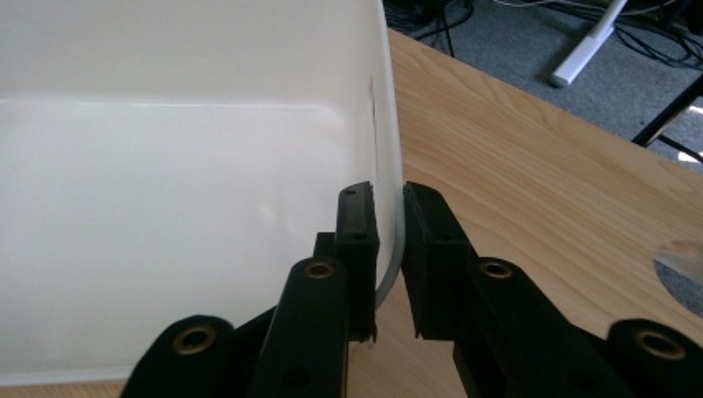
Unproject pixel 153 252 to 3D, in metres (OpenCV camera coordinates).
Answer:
(-0.105, 0.029, 0.191)

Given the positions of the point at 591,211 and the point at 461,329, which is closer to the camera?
the point at 461,329

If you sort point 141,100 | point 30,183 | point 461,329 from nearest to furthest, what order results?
point 461,329
point 30,183
point 141,100

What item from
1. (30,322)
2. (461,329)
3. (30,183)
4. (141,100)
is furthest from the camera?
(141,100)

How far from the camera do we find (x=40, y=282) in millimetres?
179

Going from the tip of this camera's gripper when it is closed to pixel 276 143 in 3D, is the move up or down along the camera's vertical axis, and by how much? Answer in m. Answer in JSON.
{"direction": "up", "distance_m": 0.043}

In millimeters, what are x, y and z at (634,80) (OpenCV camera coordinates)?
(1028, -429, 1298)

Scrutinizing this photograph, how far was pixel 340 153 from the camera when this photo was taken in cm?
23.8

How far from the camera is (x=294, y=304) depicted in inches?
2.48

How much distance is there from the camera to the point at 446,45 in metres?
1.374

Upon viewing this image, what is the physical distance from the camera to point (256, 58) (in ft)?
0.762

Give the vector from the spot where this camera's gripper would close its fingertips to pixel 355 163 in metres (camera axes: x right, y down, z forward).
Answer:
(-0.006, -0.029, 0.122)

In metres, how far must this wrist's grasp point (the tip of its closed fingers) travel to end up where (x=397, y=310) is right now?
0.086

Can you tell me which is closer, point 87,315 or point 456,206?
point 87,315

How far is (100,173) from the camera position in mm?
218

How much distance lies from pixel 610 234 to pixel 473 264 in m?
0.190

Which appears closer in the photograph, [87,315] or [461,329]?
[461,329]

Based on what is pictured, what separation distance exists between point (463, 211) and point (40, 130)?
27.4 centimetres

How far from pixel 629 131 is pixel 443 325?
139.6 centimetres

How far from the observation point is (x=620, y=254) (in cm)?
20.5

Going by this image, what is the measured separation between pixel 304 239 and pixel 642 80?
1609 mm

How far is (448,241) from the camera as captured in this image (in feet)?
0.244

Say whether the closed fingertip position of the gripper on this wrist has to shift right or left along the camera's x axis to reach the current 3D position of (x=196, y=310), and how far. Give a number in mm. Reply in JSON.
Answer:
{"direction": "left", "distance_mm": 84}

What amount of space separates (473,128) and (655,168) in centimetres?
12.5

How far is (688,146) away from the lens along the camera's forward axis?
3.621ft

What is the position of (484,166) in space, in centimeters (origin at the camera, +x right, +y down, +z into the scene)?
(8.9, -2.1, 24.0)

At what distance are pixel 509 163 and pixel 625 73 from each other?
147.2 cm
